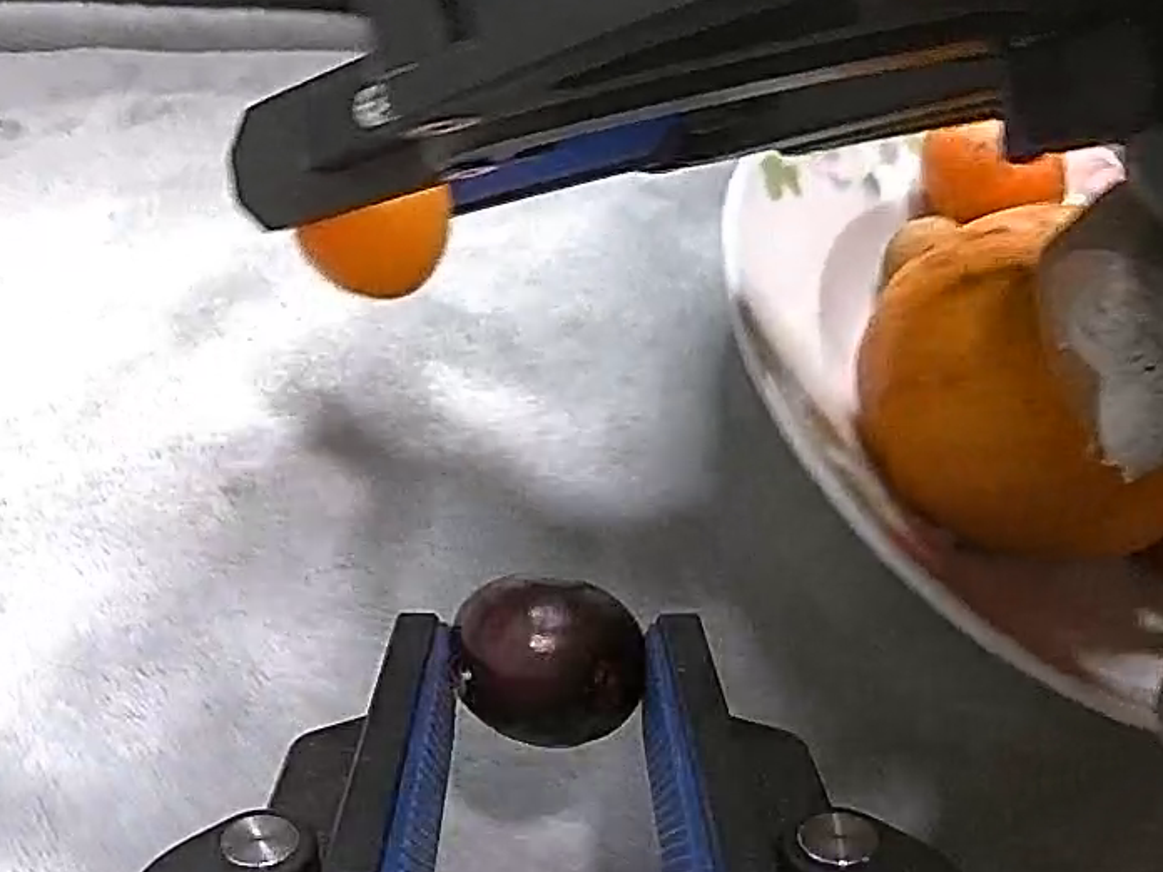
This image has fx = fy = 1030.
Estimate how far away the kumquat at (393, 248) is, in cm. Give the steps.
Real span ~ 2.1 cm
Opposite edges: (316, 272), (449, 232)
Span in pixels = sqrt((449 - 316)**2 + (272 - 232)**2) = 139 px
Depth = focal length * real span / span in pixels = 1030 * 2.1 / 139 = 15.6 cm
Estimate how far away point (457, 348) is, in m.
0.195
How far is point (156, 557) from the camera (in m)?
0.153
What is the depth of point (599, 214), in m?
0.230
